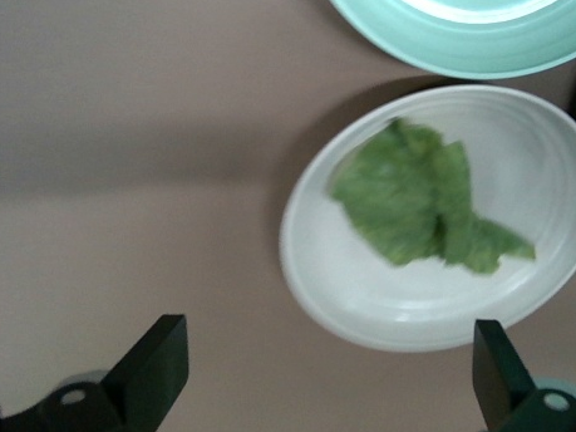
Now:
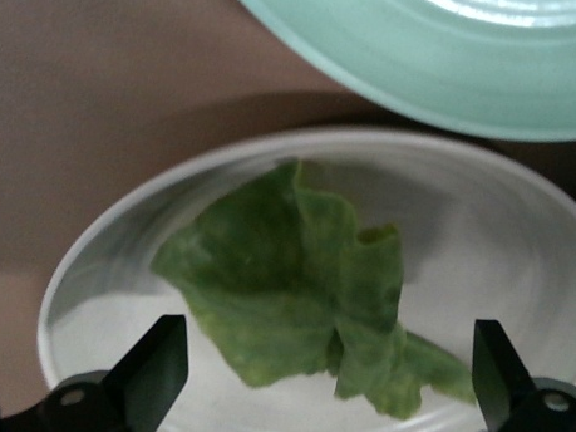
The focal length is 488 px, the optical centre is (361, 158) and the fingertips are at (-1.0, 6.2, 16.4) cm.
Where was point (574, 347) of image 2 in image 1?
out of view
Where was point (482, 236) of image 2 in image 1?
[514, 146]
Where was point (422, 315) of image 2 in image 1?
[490, 204]
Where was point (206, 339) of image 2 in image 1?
[364, 239]
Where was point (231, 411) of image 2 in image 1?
[382, 289]
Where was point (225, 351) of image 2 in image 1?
[375, 243]
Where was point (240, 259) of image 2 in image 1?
[378, 179]
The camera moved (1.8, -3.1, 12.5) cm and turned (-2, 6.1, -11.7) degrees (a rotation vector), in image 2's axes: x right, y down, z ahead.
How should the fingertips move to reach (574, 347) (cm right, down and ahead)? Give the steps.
In image 1: out of view, so can't triangulate
Depth by eye ~ 19.3 cm
Right of the camera = (x - centre x) * depth / focal length = (574 - 361) * 19.3 / 488 = 8.4 cm
Down from the camera = (y - centre y) * depth / focal length = (347 - 158) * 19.3 / 488 = 7.5 cm
From the fingertips = (right, down, depth) - fingertips = (8.4, 7.5, 19.3) - (-1.0, 6.2, 16.4) = (9.4, 1.3, 2.9) cm
If I closed now, would that point be between the fingertips? no
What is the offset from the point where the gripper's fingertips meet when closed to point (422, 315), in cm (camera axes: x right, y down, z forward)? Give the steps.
In image 1: (490, 204)
Lens distortion: small
Corrected for the turn = (490, 204) rotated by (2, -6.1, 11.7) degrees = (426, 206)
Disparity in y = 206 - 315 = -109 px
Pixels from centre = 206 - 158 = 48 px
Depth = (focal length * move down - pixels from centre * move ahead) / disparity = (488 * (-3.1) - 48 * 12.5) / (-109) = (-1512.8 - 600) / (-109) = -2112.8 / (-109) = 19.4 cm
Right of the camera = (x - centre x) * depth / focal length = (422 - 361) * 19.4 / 488 = 2.4 cm
Down from the camera = (y - centre y) * depth / focal length = (315 - 158) * 19.4 / 488 = 6.2 cm
From the fingertips = (right, down, depth) - fingertips = (2.4, 6.2, 19.4) - (-1.0, 6.2, 16.4) = (3.4, 0.0, 3.0) cm
If I closed now, would that point be between the fingertips? no
